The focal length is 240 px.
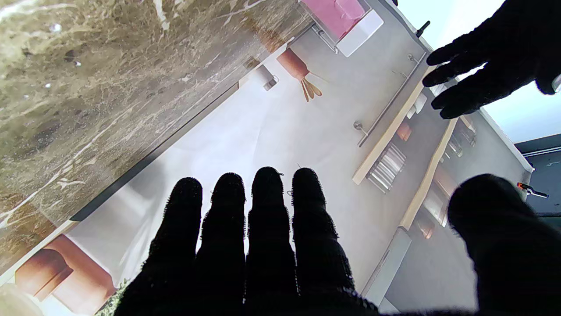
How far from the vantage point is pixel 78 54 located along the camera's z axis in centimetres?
15.8

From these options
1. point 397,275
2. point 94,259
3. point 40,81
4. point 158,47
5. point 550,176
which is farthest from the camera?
point 550,176

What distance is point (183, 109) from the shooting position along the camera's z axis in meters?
0.43

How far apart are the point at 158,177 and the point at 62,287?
0.876ft

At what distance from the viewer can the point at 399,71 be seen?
892 mm

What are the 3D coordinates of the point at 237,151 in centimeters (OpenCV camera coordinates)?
(-9.2, -1.4, 63.6)

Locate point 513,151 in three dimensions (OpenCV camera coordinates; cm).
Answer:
(102.6, -2.2, 100.3)

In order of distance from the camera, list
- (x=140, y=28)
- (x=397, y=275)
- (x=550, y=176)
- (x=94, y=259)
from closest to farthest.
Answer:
(x=140, y=28) → (x=94, y=259) → (x=397, y=275) → (x=550, y=176)

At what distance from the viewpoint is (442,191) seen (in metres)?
0.82

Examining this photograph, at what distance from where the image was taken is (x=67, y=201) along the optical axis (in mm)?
341

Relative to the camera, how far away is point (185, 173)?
22.85 inches

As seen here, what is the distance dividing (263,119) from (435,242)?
67.5 cm

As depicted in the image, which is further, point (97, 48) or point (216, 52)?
point (216, 52)

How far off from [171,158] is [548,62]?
622 mm

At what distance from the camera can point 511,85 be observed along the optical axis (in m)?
0.24

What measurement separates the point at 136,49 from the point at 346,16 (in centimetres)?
33.8

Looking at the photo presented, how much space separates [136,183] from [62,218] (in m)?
0.17

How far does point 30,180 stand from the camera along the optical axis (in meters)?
0.23

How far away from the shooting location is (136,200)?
531 millimetres

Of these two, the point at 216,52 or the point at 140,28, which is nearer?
the point at 140,28

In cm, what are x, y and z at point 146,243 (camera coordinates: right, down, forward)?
(-27.6, 19.0, 52.4)

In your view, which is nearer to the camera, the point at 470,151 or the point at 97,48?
the point at 97,48

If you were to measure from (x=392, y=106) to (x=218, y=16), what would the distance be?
754 millimetres
